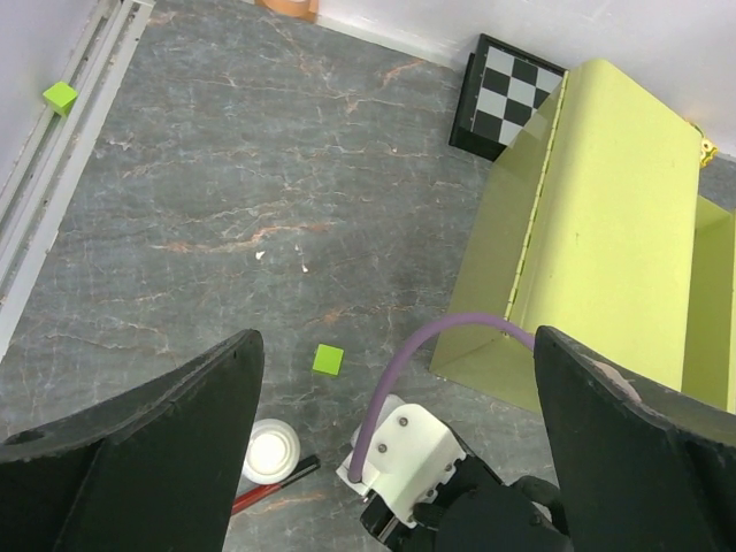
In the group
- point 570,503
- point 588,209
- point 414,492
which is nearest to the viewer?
point 570,503

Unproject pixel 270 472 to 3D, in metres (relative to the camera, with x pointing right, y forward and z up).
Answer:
(-0.062, 0.321, -0.125)

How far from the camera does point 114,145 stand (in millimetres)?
523

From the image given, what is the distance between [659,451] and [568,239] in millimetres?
310

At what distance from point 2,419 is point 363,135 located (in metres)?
0.441

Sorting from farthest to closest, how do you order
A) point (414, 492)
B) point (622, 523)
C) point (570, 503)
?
1. point (414, 492)
2. point (570, 503)
3. point (622, 523)

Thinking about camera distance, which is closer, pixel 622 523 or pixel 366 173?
pixel 622 523

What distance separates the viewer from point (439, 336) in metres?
0.525

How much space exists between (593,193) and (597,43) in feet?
1.140

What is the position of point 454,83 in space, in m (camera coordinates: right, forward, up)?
(0.115, 0.647, 0.254)

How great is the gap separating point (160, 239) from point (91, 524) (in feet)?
1.533

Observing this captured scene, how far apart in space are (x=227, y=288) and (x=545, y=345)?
1.348ft

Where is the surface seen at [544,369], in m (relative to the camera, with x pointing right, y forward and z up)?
(0.049, 0.133, -0.026)

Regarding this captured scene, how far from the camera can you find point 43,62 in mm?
538

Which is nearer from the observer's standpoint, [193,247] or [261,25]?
[193,247]

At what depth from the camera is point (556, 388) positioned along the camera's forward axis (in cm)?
12.4

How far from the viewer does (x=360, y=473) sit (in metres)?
0.284

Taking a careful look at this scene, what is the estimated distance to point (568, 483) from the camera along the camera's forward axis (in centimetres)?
11.4

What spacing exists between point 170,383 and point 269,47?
0.585 meters

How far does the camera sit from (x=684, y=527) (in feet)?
0.218

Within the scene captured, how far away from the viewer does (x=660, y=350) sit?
0.362m

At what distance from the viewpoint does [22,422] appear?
0.429 meters
